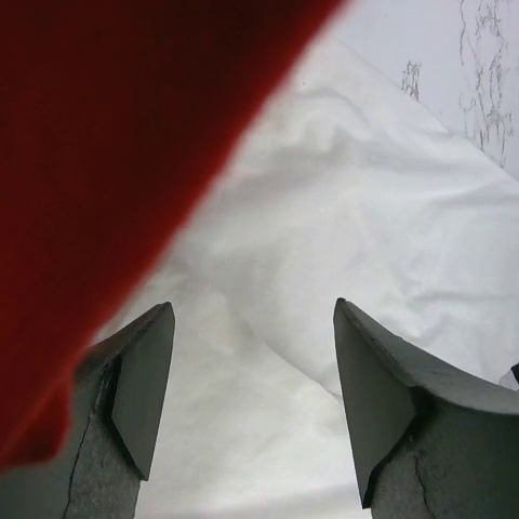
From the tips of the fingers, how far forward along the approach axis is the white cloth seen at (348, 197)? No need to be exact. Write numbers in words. eleven centimetres
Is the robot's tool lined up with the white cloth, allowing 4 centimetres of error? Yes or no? no
